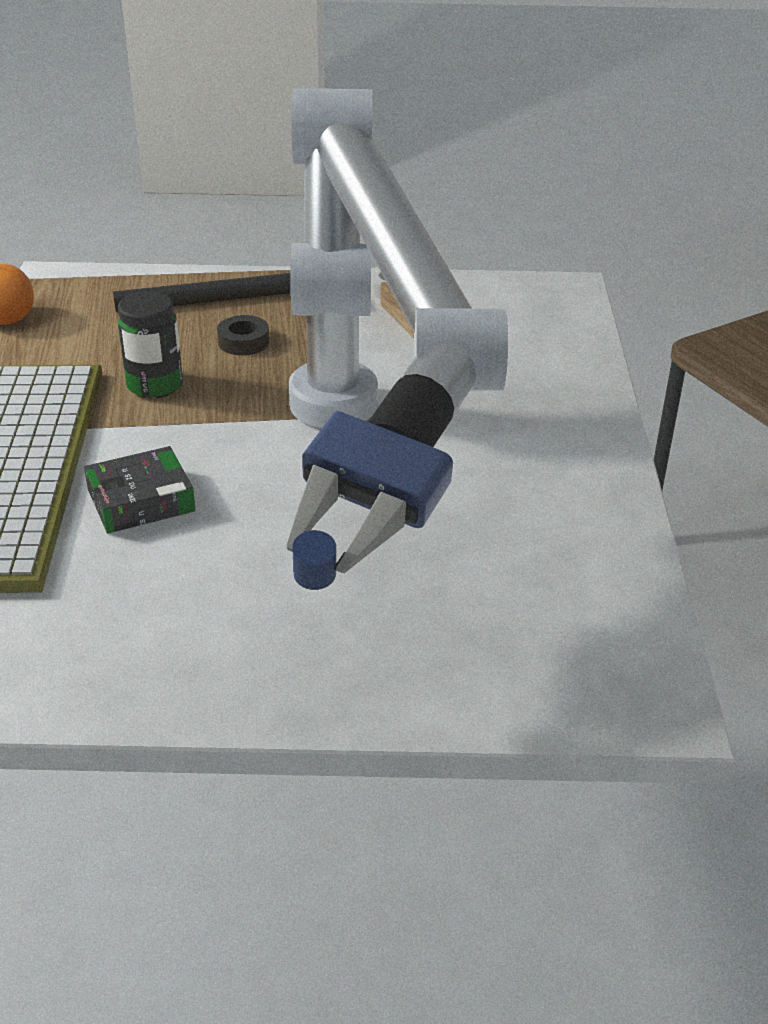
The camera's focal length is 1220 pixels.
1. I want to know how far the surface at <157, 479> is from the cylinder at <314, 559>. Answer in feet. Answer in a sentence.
They're about 1.0 feet apart.
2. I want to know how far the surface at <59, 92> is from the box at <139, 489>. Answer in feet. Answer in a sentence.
They're about 12.6 feet apart.
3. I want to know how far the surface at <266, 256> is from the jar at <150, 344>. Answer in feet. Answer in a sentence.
They're about 7.5 feet apart.
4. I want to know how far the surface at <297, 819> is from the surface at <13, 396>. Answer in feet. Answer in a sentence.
They're about 3.1 feet apart.
